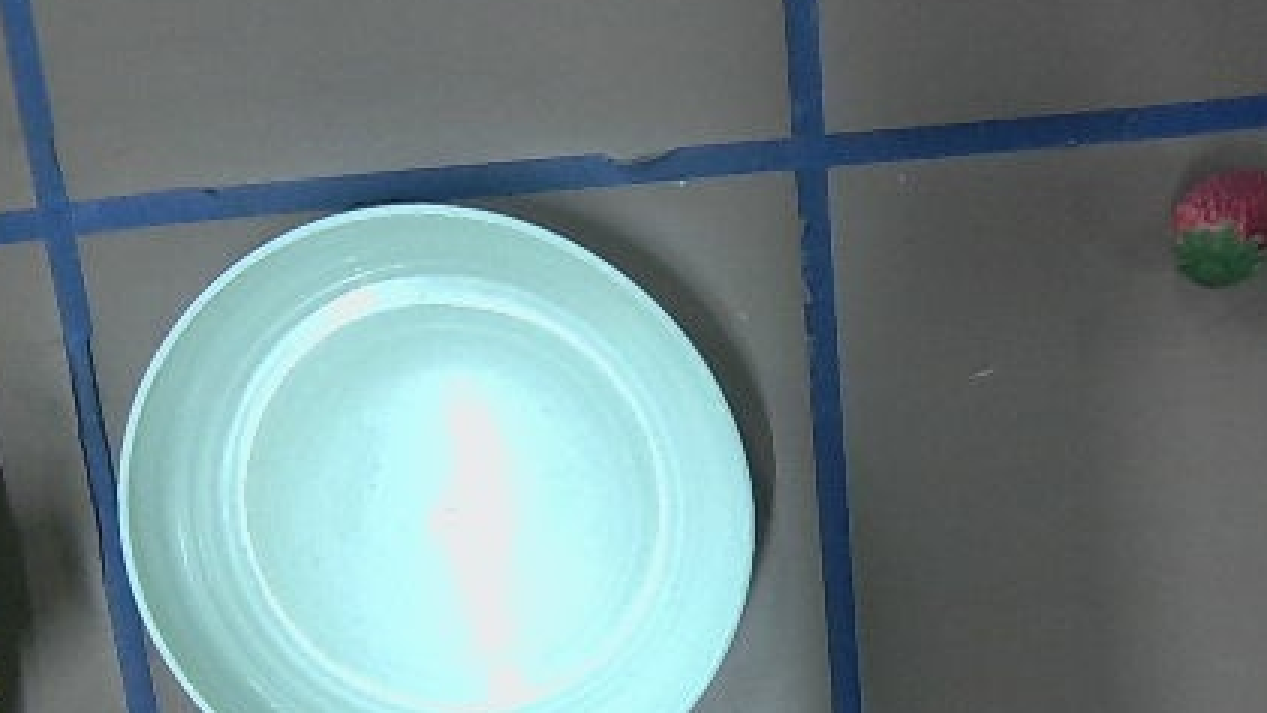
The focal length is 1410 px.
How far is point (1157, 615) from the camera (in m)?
0.467
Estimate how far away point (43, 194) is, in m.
0.441
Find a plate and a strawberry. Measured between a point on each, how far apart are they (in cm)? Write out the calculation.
Plate: pixel (437, 500), depth ≈ 45.5 cm
Strawberry: pixel (1226, 212), depth ≈ 41.4 cm
Gap in the image plane ≈ 25.6 cm
Depth gap = 45.5 − 41.4 = 4.1 cm
Distance = √(gap in the image plane² + depth gap²) = √(25.6² + 4.1²) = 25.9 cm
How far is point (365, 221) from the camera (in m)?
0.420
